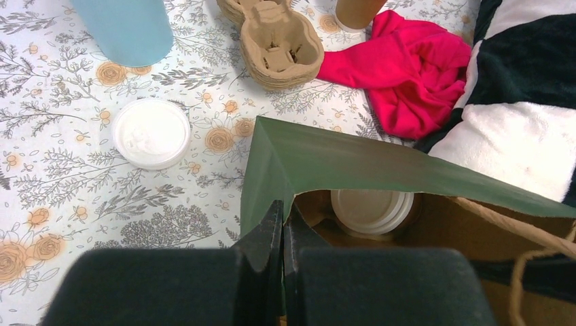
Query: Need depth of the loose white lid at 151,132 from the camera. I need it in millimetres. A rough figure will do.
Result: 373
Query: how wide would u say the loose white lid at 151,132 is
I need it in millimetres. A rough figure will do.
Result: 93
